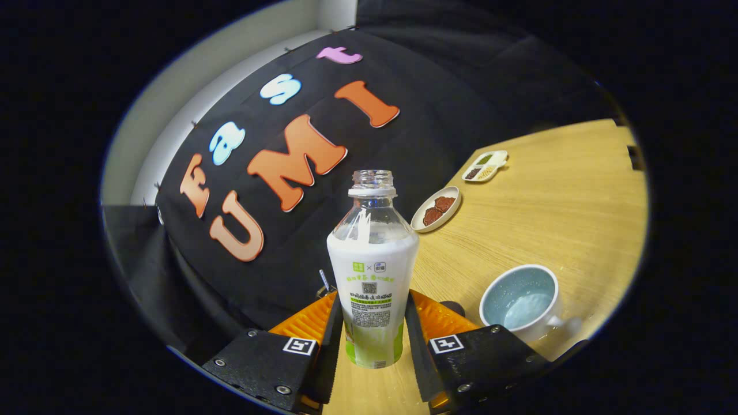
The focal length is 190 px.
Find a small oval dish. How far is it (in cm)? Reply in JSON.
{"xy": [436, 209], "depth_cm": 51.3}
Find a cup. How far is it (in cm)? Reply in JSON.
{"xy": [520, 301], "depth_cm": 11.6}
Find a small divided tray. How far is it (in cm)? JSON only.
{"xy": [485, 165], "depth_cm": 48.4}
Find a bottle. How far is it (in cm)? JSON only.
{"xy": [372, 271], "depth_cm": 9.8}
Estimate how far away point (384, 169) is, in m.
0.670
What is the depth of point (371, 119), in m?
0.651
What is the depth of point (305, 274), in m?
0.679
